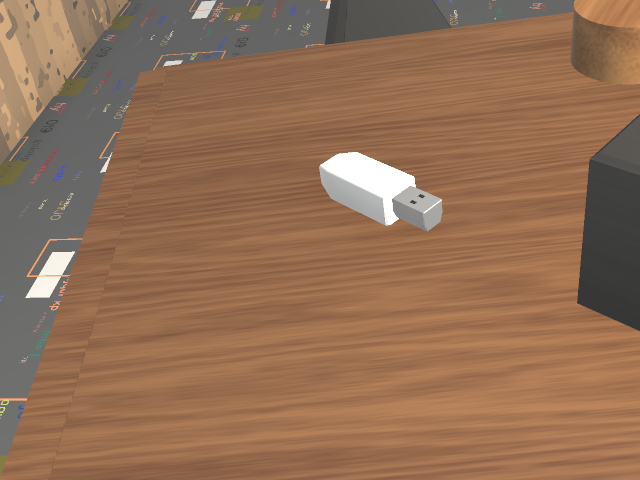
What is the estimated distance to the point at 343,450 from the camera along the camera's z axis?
17.5 centimetres

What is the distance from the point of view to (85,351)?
0.687ft

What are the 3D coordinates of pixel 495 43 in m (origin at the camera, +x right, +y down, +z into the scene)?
(0.069, -0.077, 0.316)

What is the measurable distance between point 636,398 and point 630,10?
0.156m

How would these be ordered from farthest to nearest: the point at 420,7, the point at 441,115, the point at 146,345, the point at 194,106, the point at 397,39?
the point at 420,7 → the point at 397,39 → the point at 194,106 → the point at 441,115 → the point at 146,345

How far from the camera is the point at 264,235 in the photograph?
9.40 inches

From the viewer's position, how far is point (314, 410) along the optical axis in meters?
0.184

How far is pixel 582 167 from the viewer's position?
244 mm

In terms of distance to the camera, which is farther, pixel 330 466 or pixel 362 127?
pixel 362 127

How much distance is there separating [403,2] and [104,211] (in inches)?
19.43

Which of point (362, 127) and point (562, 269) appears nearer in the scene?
point (562, 269)

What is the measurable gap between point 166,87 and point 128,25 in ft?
2.692

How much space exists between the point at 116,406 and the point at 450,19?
857mm

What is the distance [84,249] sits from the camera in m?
0.244

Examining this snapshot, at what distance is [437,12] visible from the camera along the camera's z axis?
801mm

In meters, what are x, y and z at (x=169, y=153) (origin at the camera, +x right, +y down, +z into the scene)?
(-0.053, -0.030, 0.283)

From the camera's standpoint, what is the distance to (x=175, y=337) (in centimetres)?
20.9
